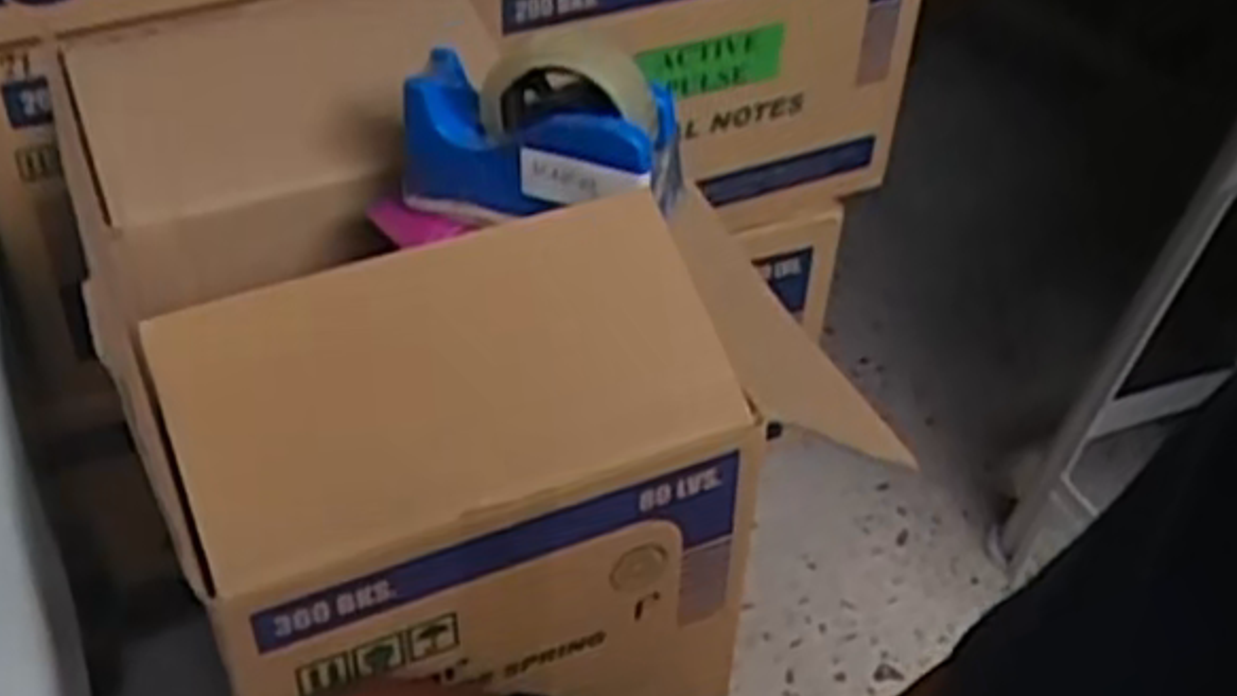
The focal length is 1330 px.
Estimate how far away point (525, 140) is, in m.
0.728
